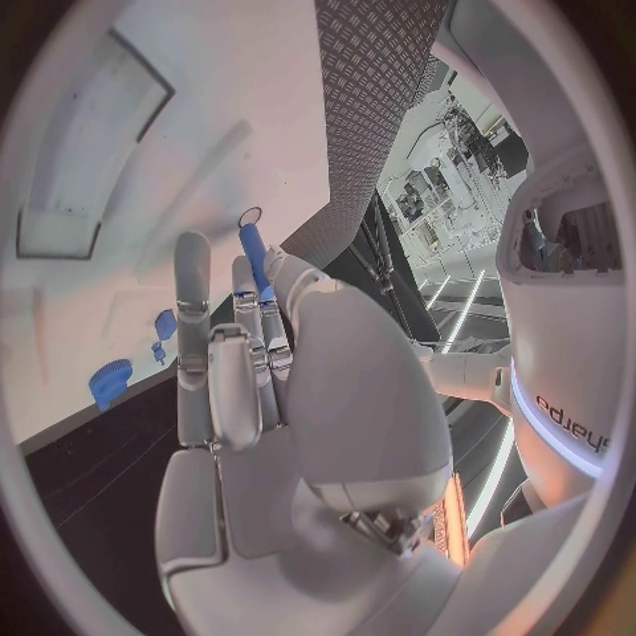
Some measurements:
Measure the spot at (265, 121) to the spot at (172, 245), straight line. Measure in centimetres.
8.6 centimetres
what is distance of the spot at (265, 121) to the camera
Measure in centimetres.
7.4 centimetres
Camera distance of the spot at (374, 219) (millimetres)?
579 millimetres
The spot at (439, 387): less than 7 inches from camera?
no
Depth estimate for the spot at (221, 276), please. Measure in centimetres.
17.8 centimetres
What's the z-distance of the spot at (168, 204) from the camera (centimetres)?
7.0 centimetres
